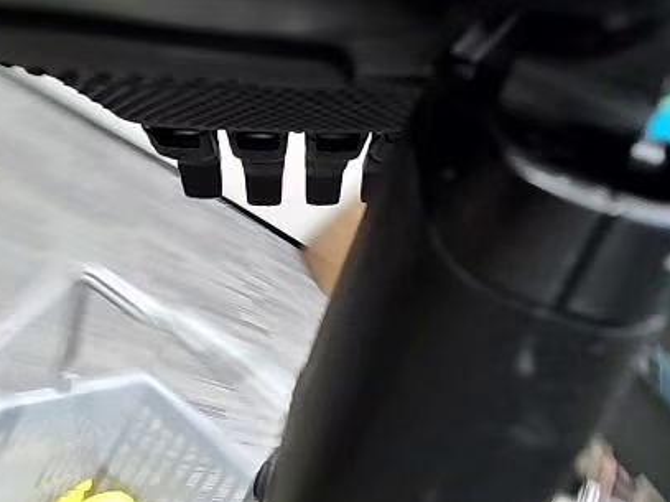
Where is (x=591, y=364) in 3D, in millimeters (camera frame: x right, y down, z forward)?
(30, 13, 61)

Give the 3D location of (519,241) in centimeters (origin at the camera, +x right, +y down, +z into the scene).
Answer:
(2.0, -0.1, 5.7)

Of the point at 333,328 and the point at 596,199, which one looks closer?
the point at 596,199

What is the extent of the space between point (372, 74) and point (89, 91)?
0.046 meters

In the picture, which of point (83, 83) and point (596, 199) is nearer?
point (596, 199)

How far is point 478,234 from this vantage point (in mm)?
58

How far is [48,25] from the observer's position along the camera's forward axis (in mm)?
59

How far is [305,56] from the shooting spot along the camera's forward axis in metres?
0.062

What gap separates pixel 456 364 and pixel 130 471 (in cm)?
44.9

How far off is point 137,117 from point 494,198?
65 millimetres

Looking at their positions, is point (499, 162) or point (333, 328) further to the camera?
point (333, 328)

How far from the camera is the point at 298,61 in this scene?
0.064 m

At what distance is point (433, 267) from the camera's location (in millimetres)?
62

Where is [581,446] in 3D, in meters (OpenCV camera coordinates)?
(0.033, 0.027, 0.070)

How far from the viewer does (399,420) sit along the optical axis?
73mm

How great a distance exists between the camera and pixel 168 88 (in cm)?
7.7

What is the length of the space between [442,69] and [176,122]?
1.99 inches

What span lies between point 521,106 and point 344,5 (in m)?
0.023

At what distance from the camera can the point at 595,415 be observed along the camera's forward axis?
6.7 cm

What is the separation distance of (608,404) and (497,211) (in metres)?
0.031

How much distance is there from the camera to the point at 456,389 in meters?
0.067
